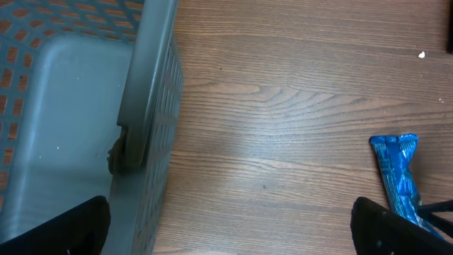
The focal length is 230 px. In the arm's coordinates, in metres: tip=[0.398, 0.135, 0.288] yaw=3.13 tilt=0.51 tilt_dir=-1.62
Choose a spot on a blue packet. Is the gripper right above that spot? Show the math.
Blue packet: pixel (395, 147)
Going straight down, the gripper lands at: (223, 156)
Error right in the picture ~ 0.282 m
Error up in the picture ~ 0.018 m
Picture right, in the arm's axes = (cos(yaw), sin(yaw)) = (cos(3.13), sin(3.13)) = (-1.000, 0.012)
Picture up, in the arm's axes = (-sin(yaw), cos(yaw)) = (-0.012, -1.000)
Move = error right * picture right + error up * picture up = 0.282 * (-1.000, 0.012) + 0.018 * (-0.012, -1.000) = (-0.282, -0.015) m
New position = tip + move = (0.398, 0.135) + (-0.282, -0.015) = (0.116, 0.120) m
Distance to move = sqrt((-0.282)**2 + (-0.015)**2) = 0.282 m
Lined up (within 0.02 m)? 0.282 >= 0.02, so no
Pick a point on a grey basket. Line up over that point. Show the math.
Grey basket: pixel (92, 73)
Going straight down, the gripper lands at: (223, 156)
Error right in the picture ~ -0.225 m
Error up in the picture ~ 0.140 m
Picture right, in the arm's axes = (cos(yaw), sin(yaw)) = (cos(3.13), sin(3.13)) = (-1.000, 0.012)
Picture up, in the arm's axes = (-sin(yaw), cos(yaw)) = (-0.012, -1.000)
Move = error right * picture right + error up * picture up = -0.225 * (-1.000, 0.012) + 0.140 * (-0.012, -1.000) = (0.223, -0.143) m
New position = tip + move = (0.398, 0.135) + (0.223, -0.143) = (0.621, -0.008) m
Distance to move = sqrt(0.223**2 + (-0.143)**2) = 0.265 m
Already lined up (within 0.02 m)? 0.265 >= 0.02, so no
